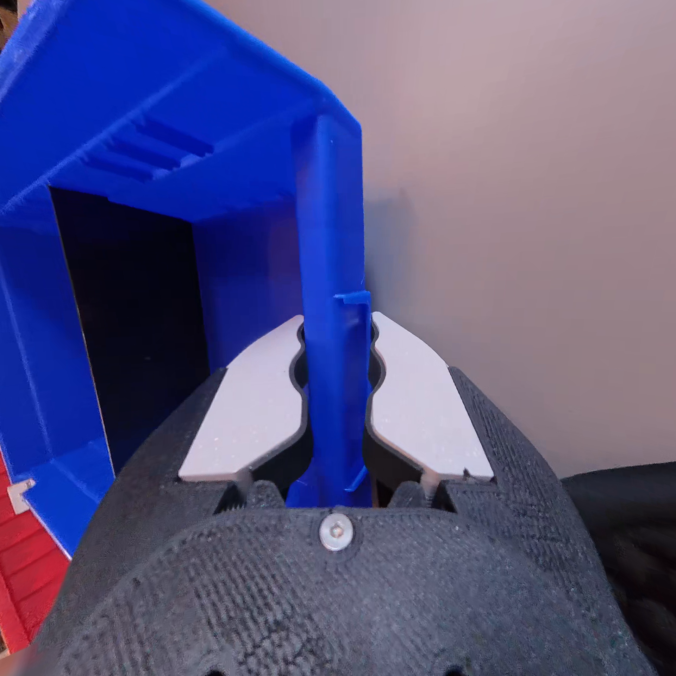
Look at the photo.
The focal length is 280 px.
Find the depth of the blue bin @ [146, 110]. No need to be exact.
0.09 m.

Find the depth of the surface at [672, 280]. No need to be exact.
0.09 m.

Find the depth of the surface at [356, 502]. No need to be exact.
0.13 m.

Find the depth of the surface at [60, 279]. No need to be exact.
0.25 m.

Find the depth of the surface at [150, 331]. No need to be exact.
0.19 m.

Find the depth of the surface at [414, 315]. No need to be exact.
0.14 m.

